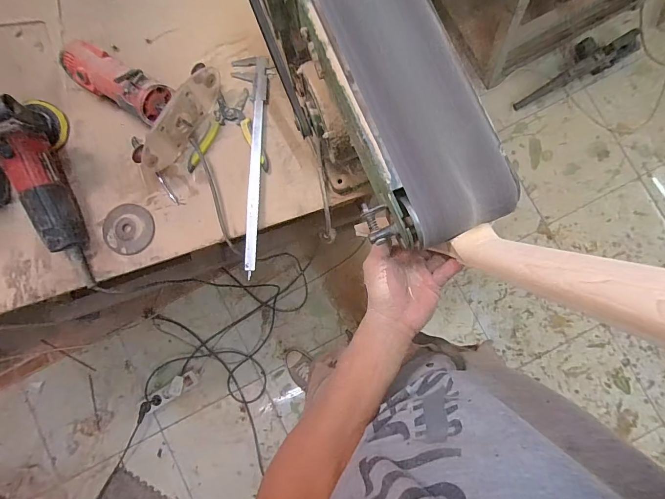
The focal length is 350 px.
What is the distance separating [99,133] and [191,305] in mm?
786

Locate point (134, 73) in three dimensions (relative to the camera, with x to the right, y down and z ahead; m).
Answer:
(-0.308, -0.273, 0.545)

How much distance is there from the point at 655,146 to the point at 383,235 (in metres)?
1.53

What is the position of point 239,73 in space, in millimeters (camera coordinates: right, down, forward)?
(-167, -317, 630)

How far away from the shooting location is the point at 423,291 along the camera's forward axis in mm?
398

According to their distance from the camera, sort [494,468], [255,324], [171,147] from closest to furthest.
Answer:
[494,468] < [171,147] < [255,324]

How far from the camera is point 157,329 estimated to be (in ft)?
4.14

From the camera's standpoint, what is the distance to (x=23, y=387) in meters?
1.33

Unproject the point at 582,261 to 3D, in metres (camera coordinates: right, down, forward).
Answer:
(0.161, 0.008, 0.225)

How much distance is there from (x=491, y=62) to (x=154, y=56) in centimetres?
113.5

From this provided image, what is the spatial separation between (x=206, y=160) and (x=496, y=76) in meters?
1.15

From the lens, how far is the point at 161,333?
126.5 cm

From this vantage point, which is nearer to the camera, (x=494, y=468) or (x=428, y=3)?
(x=494, y=468)

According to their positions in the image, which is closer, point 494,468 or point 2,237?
point 494,468

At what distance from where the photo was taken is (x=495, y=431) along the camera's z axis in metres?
0.28

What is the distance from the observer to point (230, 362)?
126.6 centimetres

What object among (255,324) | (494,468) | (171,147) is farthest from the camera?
(255,324)

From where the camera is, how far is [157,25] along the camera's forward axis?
649mm

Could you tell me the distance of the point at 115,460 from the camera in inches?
48.70

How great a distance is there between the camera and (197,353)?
1.27 metres

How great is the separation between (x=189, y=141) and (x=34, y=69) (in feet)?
1.04

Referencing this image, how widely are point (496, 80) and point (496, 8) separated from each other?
26.2cm

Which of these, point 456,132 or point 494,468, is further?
point 456,132
